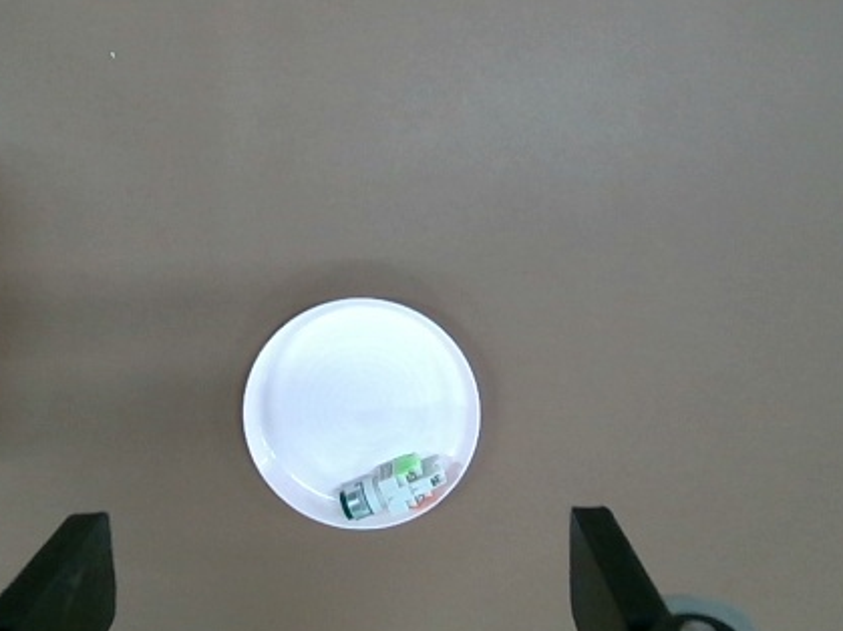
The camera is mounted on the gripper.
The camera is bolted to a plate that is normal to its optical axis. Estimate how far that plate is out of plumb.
Approximately 80 degrees
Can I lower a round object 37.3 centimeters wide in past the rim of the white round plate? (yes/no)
No
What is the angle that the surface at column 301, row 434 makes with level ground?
Approximately 2 degrees
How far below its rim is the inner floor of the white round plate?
Approximately 1.4 centimeters
